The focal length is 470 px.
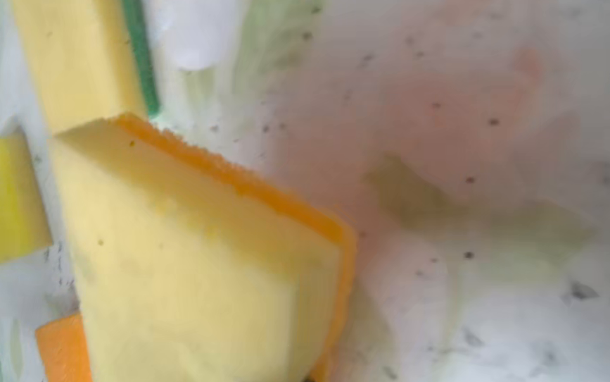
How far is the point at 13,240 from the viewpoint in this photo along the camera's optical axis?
11.39 inches

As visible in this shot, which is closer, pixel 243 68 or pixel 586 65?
pixel 586 65

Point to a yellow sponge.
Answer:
[191,273]

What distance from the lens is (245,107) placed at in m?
0.160

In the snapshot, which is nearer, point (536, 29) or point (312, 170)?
point (536, 29)

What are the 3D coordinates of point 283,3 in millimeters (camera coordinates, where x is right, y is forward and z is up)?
(-7, 140, 54)

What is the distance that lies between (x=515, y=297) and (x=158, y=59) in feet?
0.485

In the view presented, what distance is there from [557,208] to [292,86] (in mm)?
77

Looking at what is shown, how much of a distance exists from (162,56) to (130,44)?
0.043 ft

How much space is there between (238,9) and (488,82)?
0.275 ft

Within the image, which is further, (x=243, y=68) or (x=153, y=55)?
(x=153, y=55)

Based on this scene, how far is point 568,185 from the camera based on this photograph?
0.344 feet

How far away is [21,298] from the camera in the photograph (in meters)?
0.349

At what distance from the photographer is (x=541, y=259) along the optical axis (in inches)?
4.41

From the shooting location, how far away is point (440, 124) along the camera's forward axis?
0.119 meters

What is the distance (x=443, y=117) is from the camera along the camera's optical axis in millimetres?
118

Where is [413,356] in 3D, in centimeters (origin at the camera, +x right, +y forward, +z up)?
(3.0, 14.0, -4.3)

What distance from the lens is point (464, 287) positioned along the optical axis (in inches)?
4.94
